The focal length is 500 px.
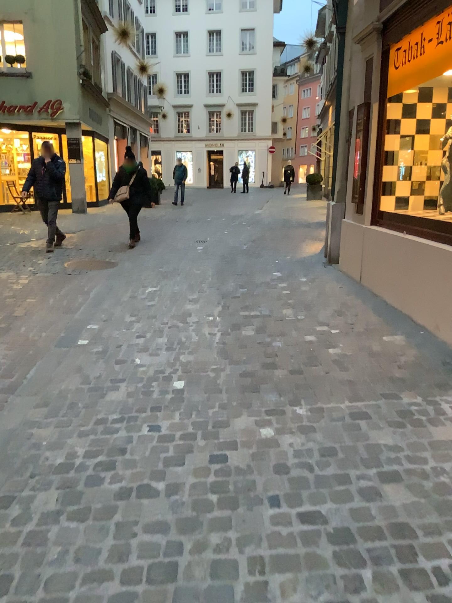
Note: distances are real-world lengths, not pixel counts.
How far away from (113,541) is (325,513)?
78 cm

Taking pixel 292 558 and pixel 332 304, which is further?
pixel 332 304

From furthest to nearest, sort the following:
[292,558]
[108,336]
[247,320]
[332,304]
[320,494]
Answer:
[332,304], [247,320], [108,336], [320,494], [292,558]

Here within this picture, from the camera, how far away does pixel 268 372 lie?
3.19 metres

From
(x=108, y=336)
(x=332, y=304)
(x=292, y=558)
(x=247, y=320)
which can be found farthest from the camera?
(x=332, y=304)

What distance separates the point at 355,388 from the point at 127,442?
134cm

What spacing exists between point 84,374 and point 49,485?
1173mm

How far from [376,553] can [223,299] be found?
11.1ft

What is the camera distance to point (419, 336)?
145 inches

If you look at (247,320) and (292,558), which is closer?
(292,558)

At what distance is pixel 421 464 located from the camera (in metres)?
2.13

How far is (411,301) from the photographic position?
4.03 meters

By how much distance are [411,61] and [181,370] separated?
3230 millimetres

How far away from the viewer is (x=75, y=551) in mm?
1720

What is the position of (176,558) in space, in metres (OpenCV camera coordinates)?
(-0.16, 0.89, 1.67)

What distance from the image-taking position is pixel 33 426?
2.57 metres

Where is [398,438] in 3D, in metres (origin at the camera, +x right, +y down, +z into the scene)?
(0.81, 0.67, 2.34)

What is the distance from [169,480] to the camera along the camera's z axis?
2084 millimetres

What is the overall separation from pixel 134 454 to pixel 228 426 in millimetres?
498

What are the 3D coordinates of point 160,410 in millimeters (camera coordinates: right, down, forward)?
(-354, 627, 2717)

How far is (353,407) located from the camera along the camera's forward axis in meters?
2.67

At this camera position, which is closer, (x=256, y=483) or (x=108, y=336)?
(x=256, y=483)

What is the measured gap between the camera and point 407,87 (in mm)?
4273
